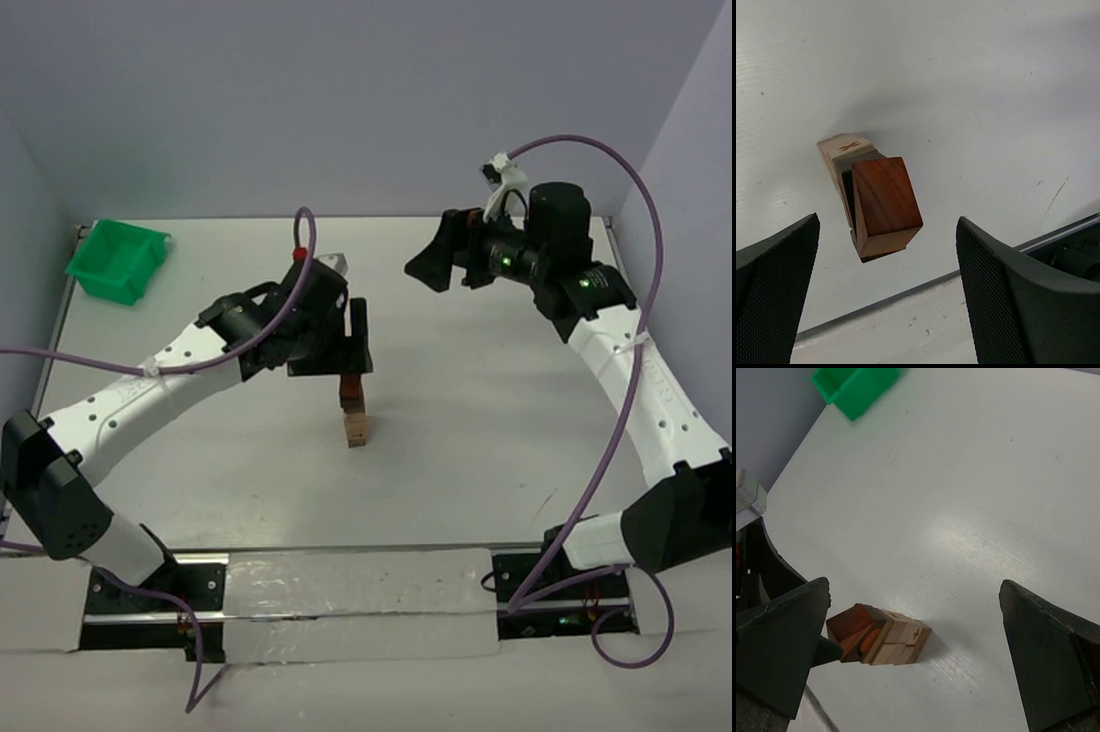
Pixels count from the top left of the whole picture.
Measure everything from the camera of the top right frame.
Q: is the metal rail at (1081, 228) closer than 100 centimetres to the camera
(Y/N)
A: Y
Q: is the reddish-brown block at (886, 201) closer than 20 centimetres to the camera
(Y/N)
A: Y
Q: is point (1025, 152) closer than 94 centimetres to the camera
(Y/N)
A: Y
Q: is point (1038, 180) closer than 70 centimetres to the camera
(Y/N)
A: Y
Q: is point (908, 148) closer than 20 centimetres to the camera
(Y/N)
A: N
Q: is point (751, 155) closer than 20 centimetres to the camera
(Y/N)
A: N
